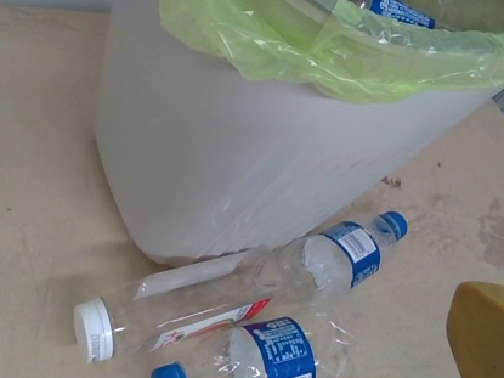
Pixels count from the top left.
Of the two sideways gaps around the blue-labelled long bottle at pixel column 355, row 253, is the gap to the left border the smaller one?
=> no
To slide the blue-labelled long bottle at pixel column 355, row 253 until it touches the blue-capped short bottle at pixel column 252, row 368, which way, left or right, must the blue-labelled long bottle at pixel column 355, row 253 be pushed as seen in the image?
=> left
